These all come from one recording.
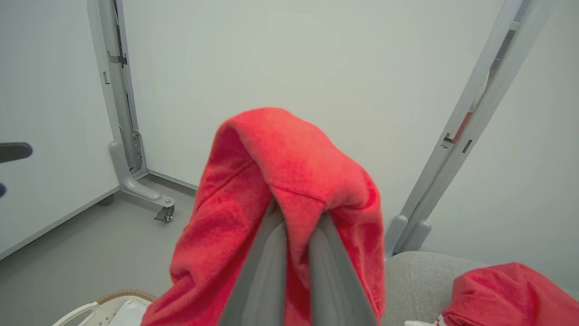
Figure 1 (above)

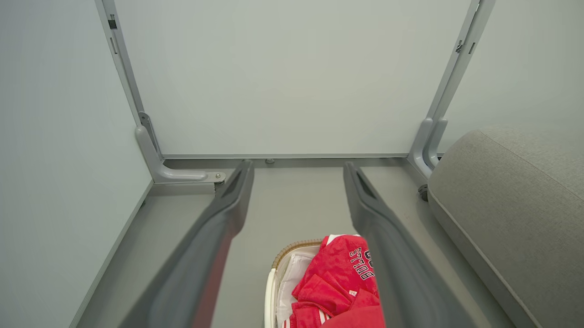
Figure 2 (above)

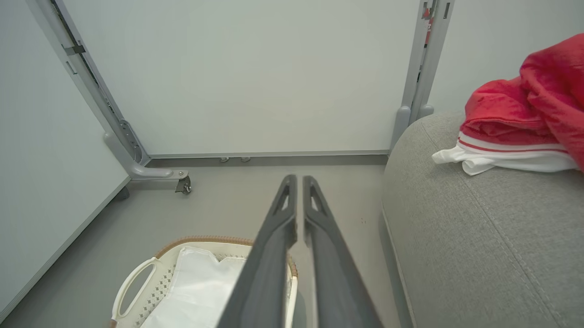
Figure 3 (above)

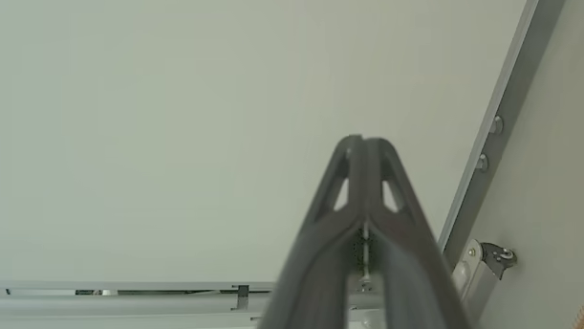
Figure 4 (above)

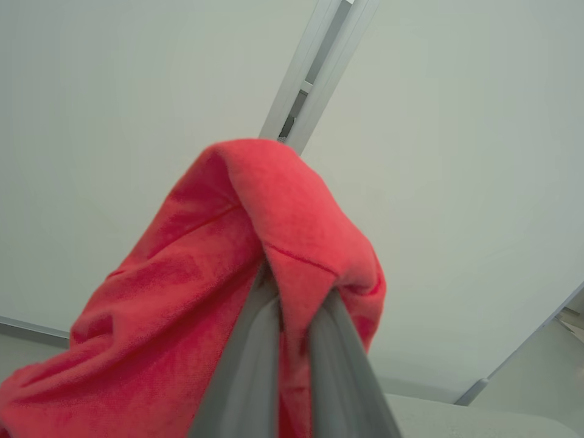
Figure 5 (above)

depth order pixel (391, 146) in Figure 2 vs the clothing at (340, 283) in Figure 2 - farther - Pixel (391, 146) in Figure 2.
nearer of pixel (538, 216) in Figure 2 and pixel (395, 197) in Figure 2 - Pixel (538, 216) in Figure 2.
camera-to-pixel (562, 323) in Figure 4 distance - 0.70 meters.
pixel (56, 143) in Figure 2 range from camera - 0.34 meters.
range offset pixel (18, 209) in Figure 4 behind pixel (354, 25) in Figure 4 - 0.19 meters.
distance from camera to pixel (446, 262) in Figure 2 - 0.59 meters.
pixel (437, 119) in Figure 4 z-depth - 0.80 meters.
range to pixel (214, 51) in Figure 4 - 0.72 meters.
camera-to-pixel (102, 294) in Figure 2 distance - 0.47 meters.
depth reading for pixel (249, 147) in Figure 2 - 0.79 meters.
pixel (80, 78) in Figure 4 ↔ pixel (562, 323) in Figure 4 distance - 0.82 meters.
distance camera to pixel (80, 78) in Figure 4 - 0.73 meters.
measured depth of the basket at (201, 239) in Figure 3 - 0.47 meters.
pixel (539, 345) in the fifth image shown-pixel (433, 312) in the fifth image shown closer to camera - Pixel (433, 312) in the fifth image shown.
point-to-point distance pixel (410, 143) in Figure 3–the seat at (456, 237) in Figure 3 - 0.20 meters.
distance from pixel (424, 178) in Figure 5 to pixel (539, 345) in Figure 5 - 2.55 meters.
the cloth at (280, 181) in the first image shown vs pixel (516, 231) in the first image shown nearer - The cloth at (280, 181) in the first image shown.
